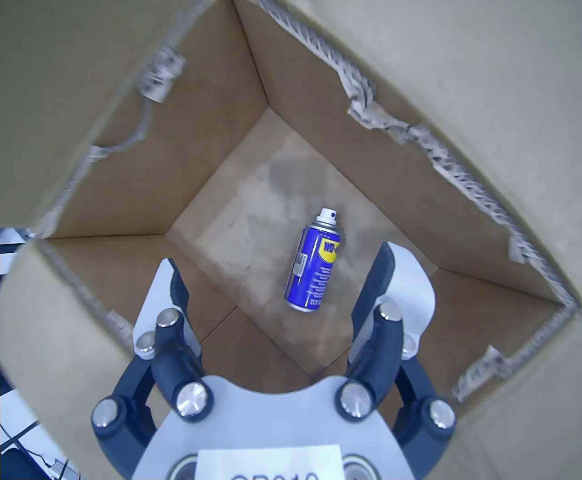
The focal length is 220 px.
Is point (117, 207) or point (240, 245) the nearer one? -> I'd say point (117, 207).
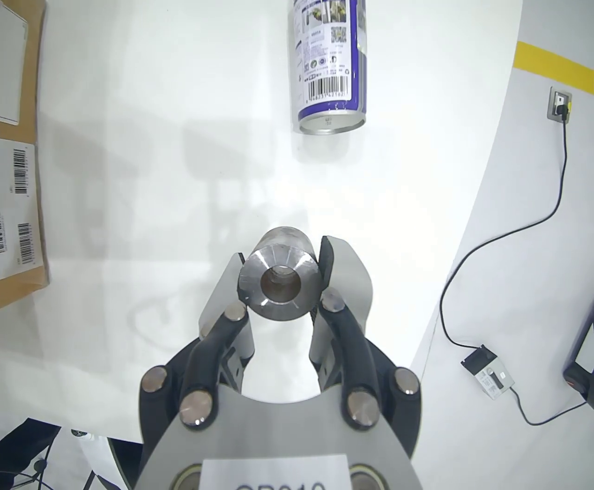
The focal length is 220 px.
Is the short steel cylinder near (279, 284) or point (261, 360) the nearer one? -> I'd say the short steel cylinder near (279, 284).
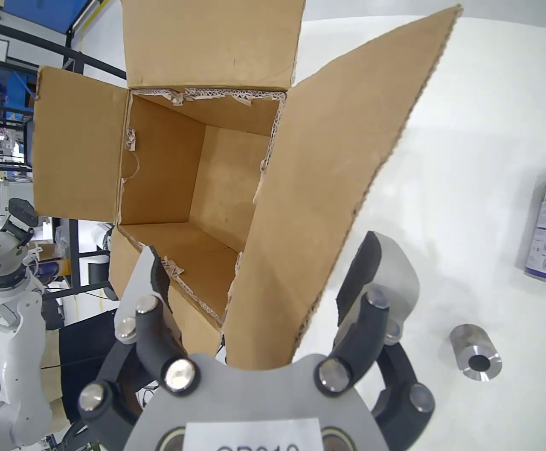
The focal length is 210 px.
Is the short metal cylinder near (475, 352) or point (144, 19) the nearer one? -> I'd say the short metal cylinder near (475, 352).
